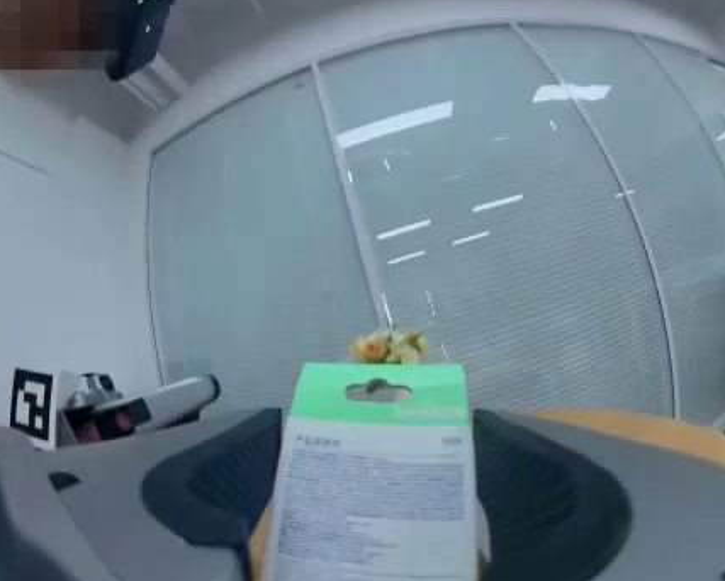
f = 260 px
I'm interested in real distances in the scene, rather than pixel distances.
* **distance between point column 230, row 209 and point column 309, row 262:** 0.458 m
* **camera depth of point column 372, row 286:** 0.838 m
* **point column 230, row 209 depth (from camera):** 0.999 m
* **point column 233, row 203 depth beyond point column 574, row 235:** 0.287 m
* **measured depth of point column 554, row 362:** 0.695 m
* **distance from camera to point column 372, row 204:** 0.868 m
